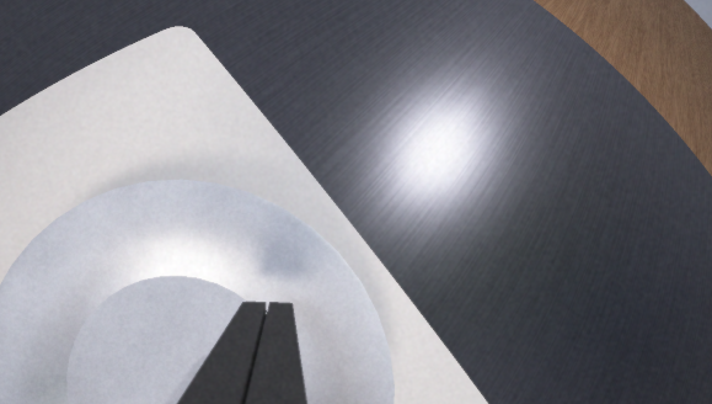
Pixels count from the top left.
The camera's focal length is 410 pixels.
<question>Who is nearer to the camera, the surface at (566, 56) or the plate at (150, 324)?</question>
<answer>plate at (150, 324)</answer>
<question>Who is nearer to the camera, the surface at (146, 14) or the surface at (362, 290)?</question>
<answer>surface at (362, 290)</answer>
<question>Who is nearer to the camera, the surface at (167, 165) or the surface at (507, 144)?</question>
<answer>surface at (167, 165)</answer>
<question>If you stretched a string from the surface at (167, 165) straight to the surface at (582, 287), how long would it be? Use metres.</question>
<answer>0.199</answer>
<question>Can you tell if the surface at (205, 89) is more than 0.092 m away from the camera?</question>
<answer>yes</answer>
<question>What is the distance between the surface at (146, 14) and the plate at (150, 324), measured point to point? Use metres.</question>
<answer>0.167</answer>
